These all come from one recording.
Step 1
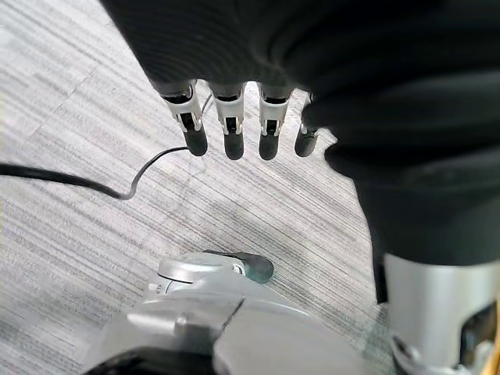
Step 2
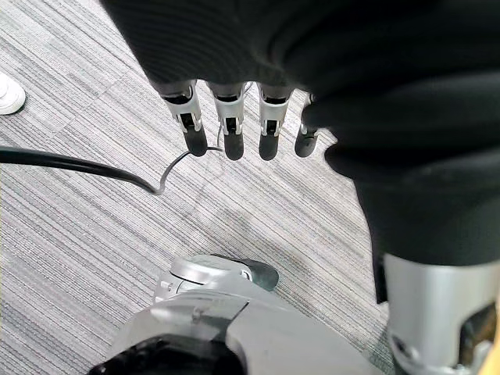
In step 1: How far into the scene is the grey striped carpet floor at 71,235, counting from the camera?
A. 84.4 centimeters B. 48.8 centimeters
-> B
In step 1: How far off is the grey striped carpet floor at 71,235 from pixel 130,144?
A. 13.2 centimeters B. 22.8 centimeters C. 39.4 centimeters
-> B
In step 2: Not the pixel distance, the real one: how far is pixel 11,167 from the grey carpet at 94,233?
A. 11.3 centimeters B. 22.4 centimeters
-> B
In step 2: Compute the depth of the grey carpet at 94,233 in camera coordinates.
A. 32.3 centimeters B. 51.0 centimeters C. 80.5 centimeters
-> B
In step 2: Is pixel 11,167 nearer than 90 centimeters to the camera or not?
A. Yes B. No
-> A
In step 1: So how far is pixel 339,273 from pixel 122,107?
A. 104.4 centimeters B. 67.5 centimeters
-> B
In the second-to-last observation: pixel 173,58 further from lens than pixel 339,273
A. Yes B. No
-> B
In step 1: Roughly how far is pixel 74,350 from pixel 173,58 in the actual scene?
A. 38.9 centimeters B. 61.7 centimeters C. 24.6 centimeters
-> B
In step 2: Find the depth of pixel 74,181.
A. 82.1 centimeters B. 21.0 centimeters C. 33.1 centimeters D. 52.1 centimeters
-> D
